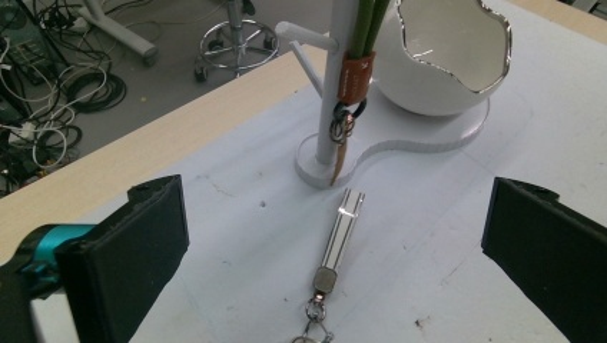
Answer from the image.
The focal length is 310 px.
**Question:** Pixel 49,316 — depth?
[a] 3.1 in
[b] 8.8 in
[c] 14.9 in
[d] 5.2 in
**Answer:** b

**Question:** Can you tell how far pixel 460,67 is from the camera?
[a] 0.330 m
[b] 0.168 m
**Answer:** a

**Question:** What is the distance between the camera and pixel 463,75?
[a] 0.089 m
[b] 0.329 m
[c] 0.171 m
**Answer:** b

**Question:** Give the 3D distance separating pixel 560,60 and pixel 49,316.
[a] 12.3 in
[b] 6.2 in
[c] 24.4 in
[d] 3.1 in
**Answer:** c

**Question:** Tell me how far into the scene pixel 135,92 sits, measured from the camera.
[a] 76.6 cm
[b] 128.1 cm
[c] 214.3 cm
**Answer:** b

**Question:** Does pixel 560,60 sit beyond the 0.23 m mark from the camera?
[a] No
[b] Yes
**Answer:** b

